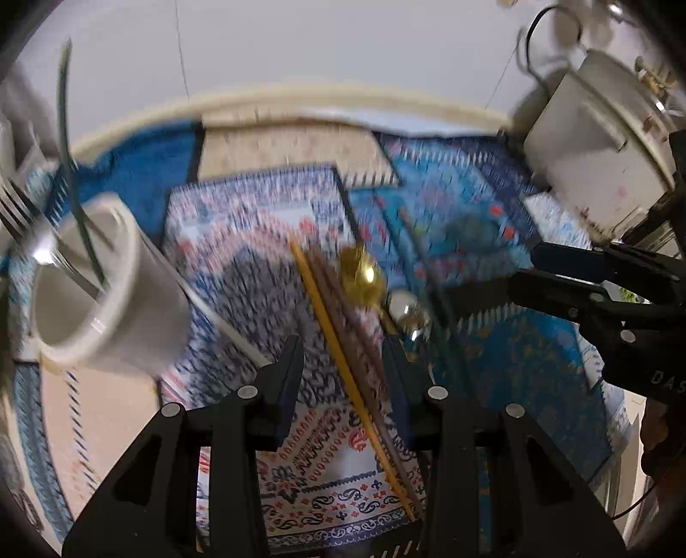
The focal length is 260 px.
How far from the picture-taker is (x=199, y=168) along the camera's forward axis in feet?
0.765

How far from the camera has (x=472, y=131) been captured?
0.331 meters

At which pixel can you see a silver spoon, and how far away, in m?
[407, 317], 0.195 m

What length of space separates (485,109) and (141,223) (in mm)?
510

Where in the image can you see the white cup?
(107,291)

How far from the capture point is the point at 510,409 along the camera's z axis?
0.208 feet

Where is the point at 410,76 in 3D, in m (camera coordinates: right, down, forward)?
(0.091, -0.270, 0.271)

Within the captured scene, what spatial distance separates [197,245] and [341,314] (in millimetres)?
132

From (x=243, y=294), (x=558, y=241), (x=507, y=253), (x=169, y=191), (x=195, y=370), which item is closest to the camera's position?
(x=195, y=370)

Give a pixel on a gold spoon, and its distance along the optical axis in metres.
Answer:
(362, 274), 0.191 metres

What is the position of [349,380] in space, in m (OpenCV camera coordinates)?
(0.004, 0.070, 0.169)

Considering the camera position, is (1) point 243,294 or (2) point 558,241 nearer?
(1) point 243,294

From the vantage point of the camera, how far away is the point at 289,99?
0.260 meters

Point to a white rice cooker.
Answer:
(600, 141)

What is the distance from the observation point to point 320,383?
0.165 metres

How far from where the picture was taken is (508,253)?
9.61 inches

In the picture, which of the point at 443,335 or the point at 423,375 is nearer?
the point at 423,375

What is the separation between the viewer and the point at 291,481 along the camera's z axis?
13.1 centimetres

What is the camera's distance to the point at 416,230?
0.767ft

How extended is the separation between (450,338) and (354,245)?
0.356ft

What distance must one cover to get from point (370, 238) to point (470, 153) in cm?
23.3
